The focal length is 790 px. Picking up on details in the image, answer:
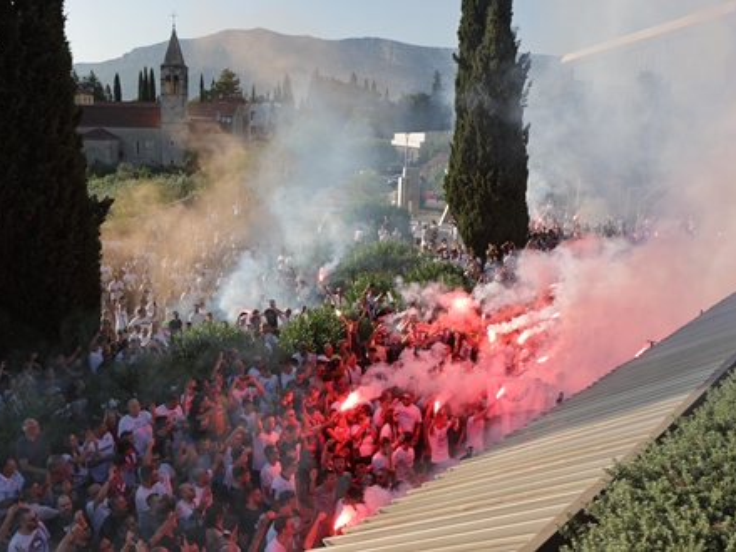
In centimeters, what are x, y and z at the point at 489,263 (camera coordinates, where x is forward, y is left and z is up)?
(1707, -260, 27)

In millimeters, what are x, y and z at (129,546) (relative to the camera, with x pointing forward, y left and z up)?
(5555, 1709, -1937)

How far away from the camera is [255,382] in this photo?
8.88m

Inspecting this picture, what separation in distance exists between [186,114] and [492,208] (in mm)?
46185

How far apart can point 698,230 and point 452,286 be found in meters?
12.1

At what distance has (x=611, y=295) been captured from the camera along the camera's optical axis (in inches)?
550

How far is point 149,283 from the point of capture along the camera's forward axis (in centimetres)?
1615

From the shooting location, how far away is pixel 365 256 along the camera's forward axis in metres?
16.8

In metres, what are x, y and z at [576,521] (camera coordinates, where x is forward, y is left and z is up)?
(3.61, -0.94, -1.11)

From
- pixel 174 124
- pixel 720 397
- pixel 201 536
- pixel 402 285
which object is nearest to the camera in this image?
pixel 720 397

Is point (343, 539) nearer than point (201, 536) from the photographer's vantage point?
Yes

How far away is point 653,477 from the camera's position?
3.64 metres

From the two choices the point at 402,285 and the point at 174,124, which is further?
the point at 174,124

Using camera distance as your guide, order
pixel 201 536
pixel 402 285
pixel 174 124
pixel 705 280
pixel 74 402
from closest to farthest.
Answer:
pixel 201 536
pixel 74 402
pixel 402 285
pixel 705 280
pixel 174 124

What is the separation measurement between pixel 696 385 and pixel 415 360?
16.7ft

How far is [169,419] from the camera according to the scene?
24.7ft

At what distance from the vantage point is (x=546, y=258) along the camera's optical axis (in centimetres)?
1626

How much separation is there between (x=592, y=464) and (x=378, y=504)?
3.12 meters

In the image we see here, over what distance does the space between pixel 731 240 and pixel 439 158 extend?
33371mm

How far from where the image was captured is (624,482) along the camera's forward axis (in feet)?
11.8

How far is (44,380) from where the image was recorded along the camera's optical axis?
28.2 feet

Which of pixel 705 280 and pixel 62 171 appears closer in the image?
pixel 62 171

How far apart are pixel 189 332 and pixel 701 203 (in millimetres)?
21812
